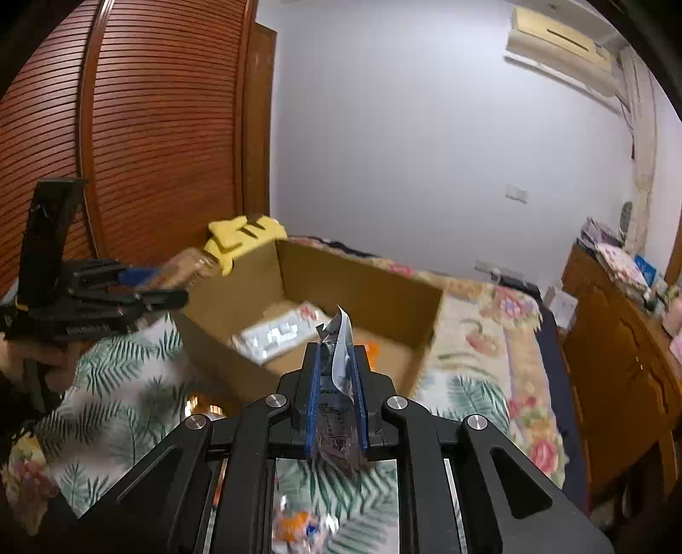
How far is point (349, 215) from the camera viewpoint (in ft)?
6.801

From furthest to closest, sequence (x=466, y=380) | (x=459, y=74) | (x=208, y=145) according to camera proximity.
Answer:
1. (x=459, y=74)
2. (x=208, y=145)
3. (x=466, y=380)

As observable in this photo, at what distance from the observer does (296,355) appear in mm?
396

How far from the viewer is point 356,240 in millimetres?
2163

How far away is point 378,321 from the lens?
43.3 centimetres

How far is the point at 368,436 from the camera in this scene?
0.218 ft

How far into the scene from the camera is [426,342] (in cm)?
30.7

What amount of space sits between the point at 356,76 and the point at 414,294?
1867mm

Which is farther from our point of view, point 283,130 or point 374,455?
point 283,130

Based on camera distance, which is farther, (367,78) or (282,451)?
(367,78)

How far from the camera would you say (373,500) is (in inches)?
8.26

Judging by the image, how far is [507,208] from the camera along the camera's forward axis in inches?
60.20

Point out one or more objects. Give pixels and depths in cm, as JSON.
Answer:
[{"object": "blurred white packet", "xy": [276, 333], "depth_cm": 40.9}]

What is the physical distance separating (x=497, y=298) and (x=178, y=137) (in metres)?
1.485

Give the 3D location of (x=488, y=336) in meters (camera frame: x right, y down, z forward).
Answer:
(0.586, 0.203, 0.856)

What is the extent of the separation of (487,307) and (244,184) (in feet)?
4.089

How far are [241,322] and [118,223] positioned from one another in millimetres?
623

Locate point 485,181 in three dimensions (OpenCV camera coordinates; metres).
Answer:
(1.062, -0.709, 1.517)
